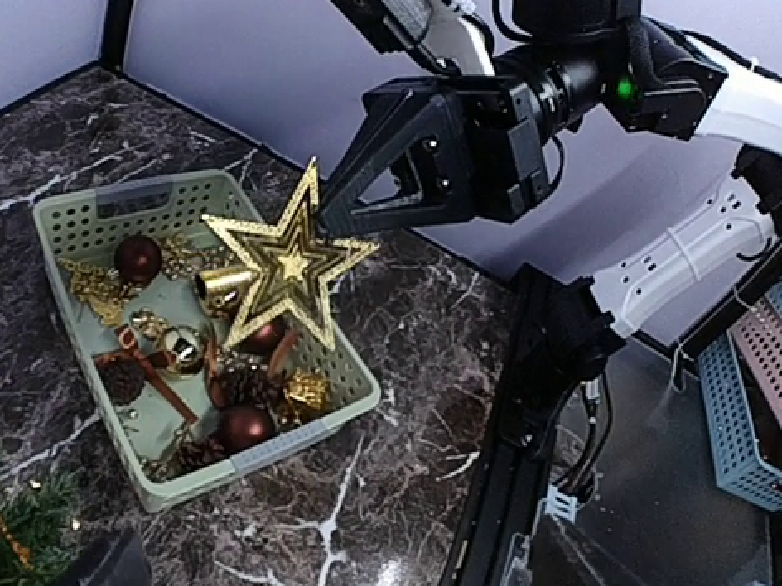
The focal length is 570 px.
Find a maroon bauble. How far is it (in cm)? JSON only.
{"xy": [136, 257], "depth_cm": 52.0}
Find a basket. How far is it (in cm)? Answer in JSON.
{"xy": [748, 475], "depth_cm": 56.1}
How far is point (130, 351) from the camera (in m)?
0.48
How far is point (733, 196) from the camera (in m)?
0.43
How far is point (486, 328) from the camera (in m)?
0.67
